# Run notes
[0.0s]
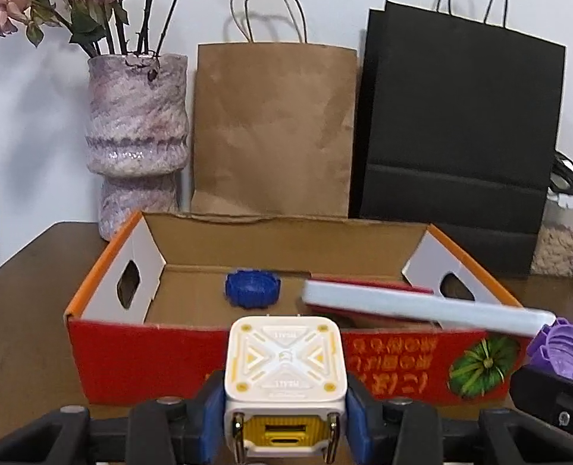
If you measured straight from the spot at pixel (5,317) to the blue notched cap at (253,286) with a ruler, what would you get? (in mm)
249 millimeters or so.
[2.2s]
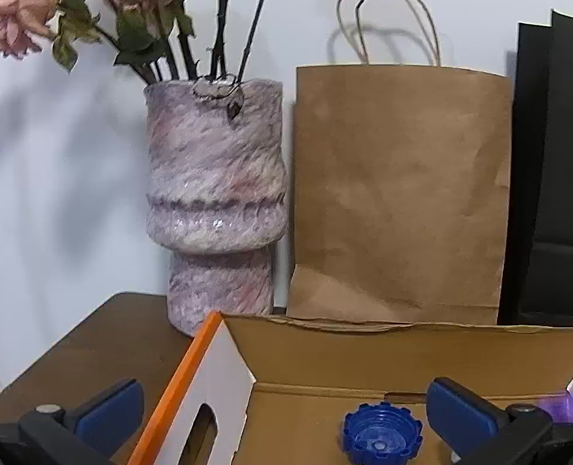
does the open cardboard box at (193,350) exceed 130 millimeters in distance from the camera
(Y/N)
Y
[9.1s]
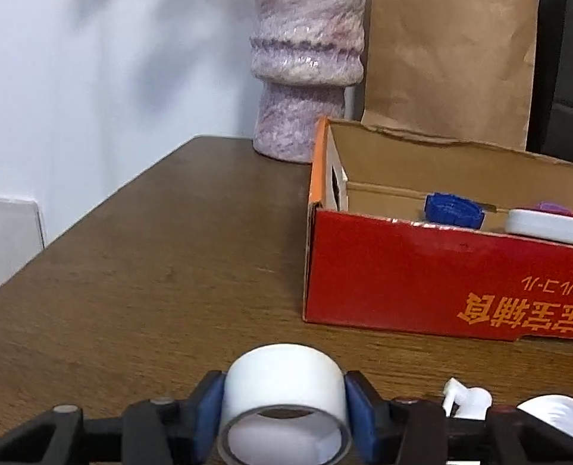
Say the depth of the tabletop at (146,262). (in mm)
294 millimeters.
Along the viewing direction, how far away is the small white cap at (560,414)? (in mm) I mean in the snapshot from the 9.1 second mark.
Roughly 155 millimeters.
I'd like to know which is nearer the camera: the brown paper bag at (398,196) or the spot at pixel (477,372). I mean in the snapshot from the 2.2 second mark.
the spot at pixel (477,372)
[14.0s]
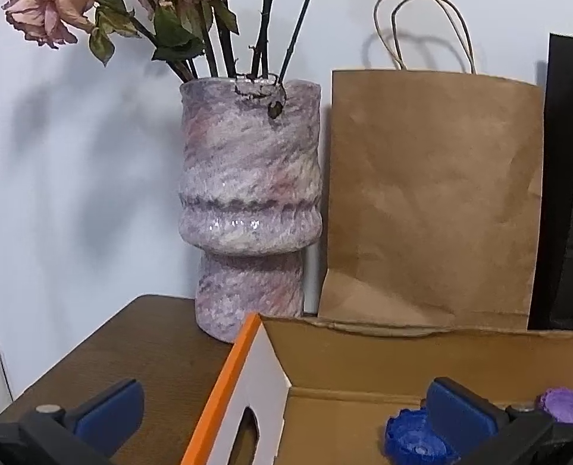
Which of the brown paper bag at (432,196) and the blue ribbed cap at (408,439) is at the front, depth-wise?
The blue ribbed cap is closest.
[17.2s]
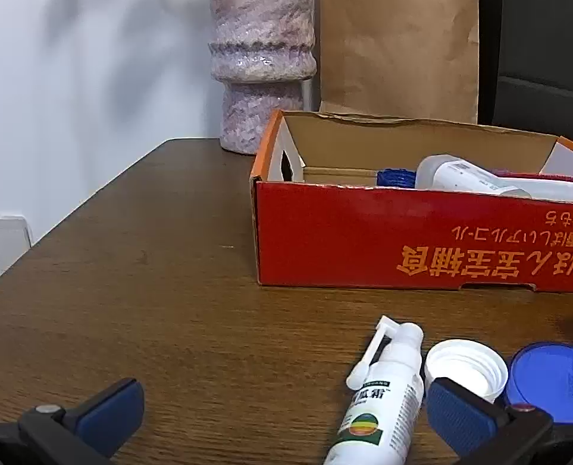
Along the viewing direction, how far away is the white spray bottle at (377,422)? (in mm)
About 147 millimeters from the camera.
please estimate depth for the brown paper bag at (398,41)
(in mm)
Approximately 505 millimeters.
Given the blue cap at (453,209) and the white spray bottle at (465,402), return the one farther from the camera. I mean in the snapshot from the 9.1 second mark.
It's the blue cap.
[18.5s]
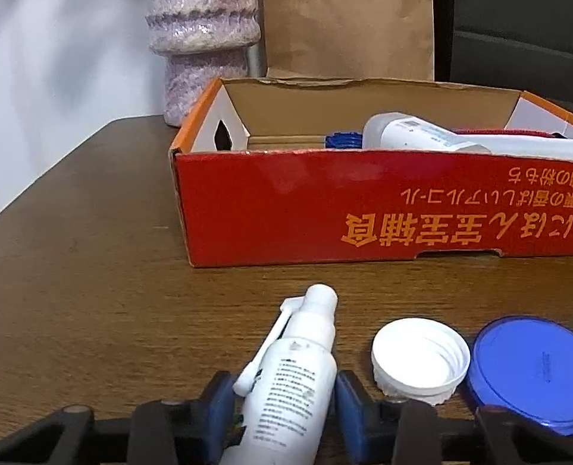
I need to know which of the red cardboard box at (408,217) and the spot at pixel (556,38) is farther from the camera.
The spot at pixel (556,38) is farther.
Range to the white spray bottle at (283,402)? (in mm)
Estimated at 132 millimeters.
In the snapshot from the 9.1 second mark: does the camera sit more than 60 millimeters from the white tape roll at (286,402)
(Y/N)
Y
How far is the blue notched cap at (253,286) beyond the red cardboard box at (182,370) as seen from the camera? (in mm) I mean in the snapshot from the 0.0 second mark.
My estimate is 158 millimeters.
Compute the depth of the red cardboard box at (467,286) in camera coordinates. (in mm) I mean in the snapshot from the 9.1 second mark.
It's 222 millimeters away.
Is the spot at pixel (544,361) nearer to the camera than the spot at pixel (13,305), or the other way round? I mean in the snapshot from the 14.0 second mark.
the spot at pixel (544,361)
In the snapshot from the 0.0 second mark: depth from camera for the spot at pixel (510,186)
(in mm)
It's about 517 millimeters away.
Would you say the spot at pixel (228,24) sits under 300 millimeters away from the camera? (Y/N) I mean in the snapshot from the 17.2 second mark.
N
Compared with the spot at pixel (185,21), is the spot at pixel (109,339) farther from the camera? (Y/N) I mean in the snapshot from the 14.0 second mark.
Y
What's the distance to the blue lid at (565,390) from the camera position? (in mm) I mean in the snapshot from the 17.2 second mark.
Roughly 172 millimeters.
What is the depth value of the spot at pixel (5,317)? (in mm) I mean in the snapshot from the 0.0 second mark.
Roughly 360 millimeters.
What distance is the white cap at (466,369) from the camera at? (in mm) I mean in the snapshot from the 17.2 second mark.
The camera is 188 millimeters from the white cap at (466,369).
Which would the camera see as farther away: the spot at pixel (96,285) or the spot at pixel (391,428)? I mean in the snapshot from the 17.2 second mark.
The spot at pixel (96,285) is the more distant one.
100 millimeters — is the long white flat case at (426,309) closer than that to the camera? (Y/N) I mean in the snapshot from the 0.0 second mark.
N
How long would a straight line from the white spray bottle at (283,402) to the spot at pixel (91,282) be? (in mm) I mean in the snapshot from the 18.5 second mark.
Straight line: 162 millimeters.
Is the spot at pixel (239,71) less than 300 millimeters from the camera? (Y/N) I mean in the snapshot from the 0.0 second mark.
N
